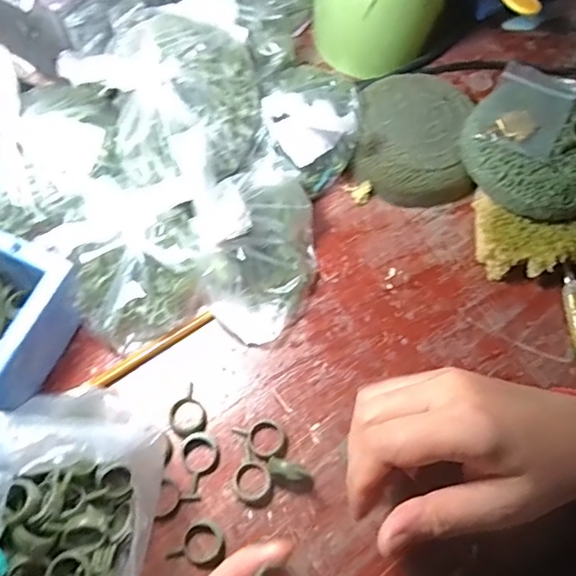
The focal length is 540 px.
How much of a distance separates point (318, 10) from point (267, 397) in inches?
12.38

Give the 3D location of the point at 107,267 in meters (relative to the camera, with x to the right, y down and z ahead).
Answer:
(-0.117, -0.013, 0.350)

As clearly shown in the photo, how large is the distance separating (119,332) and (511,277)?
27.8 cm

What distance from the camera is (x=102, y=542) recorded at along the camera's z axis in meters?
0.300

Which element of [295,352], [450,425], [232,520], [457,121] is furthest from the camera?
[457,121]

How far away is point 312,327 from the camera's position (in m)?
0.378

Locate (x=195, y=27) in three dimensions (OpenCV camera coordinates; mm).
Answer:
(-61, -172, 362)

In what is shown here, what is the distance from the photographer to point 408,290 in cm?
39.1

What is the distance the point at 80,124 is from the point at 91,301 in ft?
0.407

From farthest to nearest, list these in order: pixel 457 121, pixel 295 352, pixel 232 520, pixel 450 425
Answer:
pixel 457 121 → pixel 295 352 → pixel 232 520 → pixel 450 425

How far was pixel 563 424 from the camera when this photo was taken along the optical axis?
255 millimetres

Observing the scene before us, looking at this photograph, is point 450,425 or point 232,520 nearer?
point 450,425

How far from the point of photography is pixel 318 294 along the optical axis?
38.7cm

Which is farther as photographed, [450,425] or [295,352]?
[295,352]

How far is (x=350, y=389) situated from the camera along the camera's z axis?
360 millimetres

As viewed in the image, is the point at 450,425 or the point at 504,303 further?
the point at 504,303

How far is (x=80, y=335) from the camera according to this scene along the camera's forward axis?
365 mm

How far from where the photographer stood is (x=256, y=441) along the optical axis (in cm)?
34.6

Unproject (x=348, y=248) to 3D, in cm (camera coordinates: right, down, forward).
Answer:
(4.5, -2.9, 40.4)

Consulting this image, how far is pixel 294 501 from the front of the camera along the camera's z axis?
33.3 cm

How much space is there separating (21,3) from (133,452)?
31.8 cm

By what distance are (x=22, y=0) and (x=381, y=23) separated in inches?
9.95

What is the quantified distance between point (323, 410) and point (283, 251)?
111 mm
